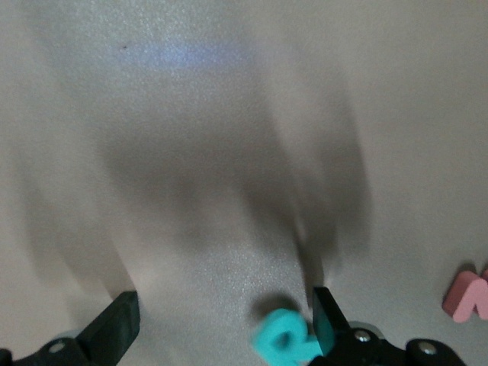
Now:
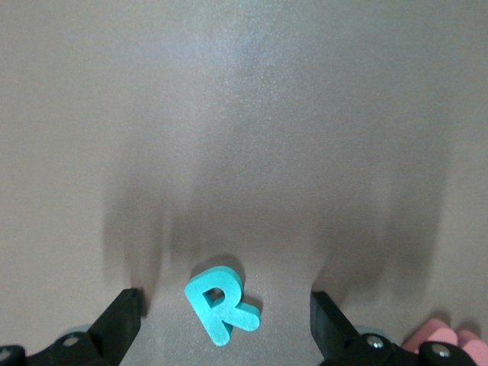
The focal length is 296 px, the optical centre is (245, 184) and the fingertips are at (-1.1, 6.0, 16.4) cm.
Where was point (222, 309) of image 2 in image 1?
[289, 352]
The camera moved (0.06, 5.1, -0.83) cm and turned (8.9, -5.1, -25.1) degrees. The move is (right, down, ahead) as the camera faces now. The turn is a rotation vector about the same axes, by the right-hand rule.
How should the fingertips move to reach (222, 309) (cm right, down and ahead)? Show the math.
In image 1: (289, 352)
Lens distortion: small
Corrected for the turn = (289, 352) rotated by (-8.9, 5.1, 25.1) degrees = (226, 429)
Disparity in y = 429 - 309 = 120 px
Pixels from centre = 429 - 184 = 245 px
Depth = (focal length × move down - pixels from centre × move ahead) / disparity = (296 × 5.1 - 245 × (-0.83)) / 120 = (1509.6 - (-203.35)) / 120 = 1712.95 / 120 = 14.3 cm
Right of the camera = (x - centre x) × depth / focal length = (222 - 245) × 14.3 / 296 = -1.1 cm
Down from the camera = (y - centre y) × depth / focal length = (309 - 184) × 14.3 / 296 = 6.0 cm
Offset = (right, down, depth) - fingertips = (-1.1, 6.0, 14.3) - (-1.1, 6.0, 16.4) = (0.0, 0.0, -2.1) cm
If I closed now, would that point be between the fingertips? yes
